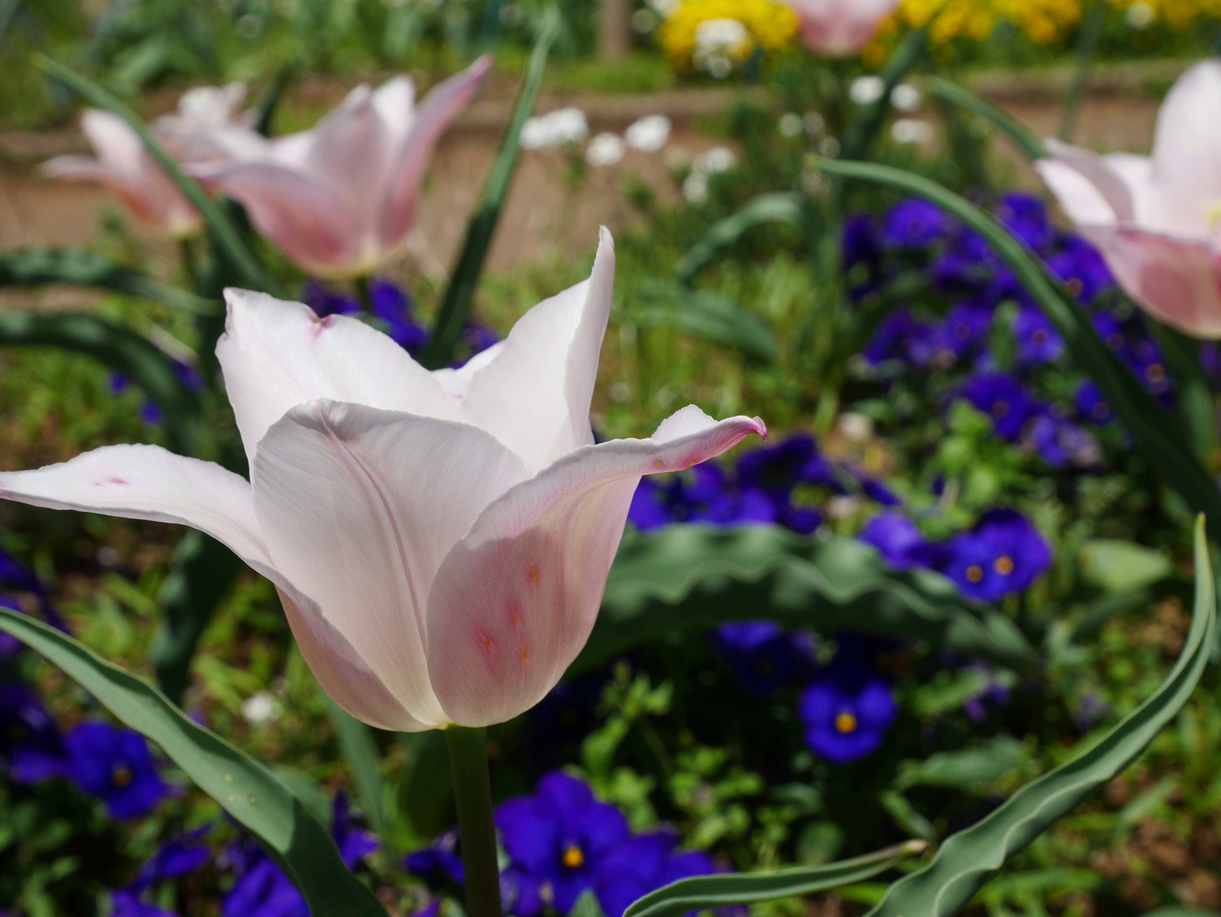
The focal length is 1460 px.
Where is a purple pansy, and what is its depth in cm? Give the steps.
Position in the image: (763, 655)
Endpoints: (708, 639), (812, 669)
Size in the image = sqrt((812 - 708)^2 + (669 - 639)^2) = 108 px
Actual size: about 3.6 cm
Distance from the camera = focal length * actual size / size in the image = 1460 * 3.6 / 108 = 48.7 cm
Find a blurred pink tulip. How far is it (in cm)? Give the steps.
Position in the image: (347, 176)
Endpoints: (259, 230), (491, 66)
Size in the image = sqrt((491 - 259)^2 + (230 - 66)^2) = 284 px
Actual size: about 9.9 cm
Distance from the camera = focal length * actual size / size in the image = 1460 * 9.9 / 284 = 50.9 cm
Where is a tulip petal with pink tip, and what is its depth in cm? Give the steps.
Position in the image: (547, 568)
Endpoints: (437, 697), (689, 407)
Size in the image = sqrt((689 - 437)^2 + (697 - 407)^2) = 384 px
Actual size: about 7.7 cm
Distance from the camera = focal length * actual size / size in the image = 1460 * 7.7 / 384 = 29.3 cm
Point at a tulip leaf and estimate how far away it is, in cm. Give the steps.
Position in the image: (783, 595)
Endpoints: (607, 580), (1010, 621)
Size in the image = sqrt((1010 - 607)^2 + (621 - 580)^2) = 405 px
Actual size: about 12.0 cm
Distance from the camera = focal length * actual size / size in the image = 1460 * 12.0 / 405 = 43.3 cm
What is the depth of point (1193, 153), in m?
0.451
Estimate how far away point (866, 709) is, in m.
0.474
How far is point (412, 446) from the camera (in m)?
0.281
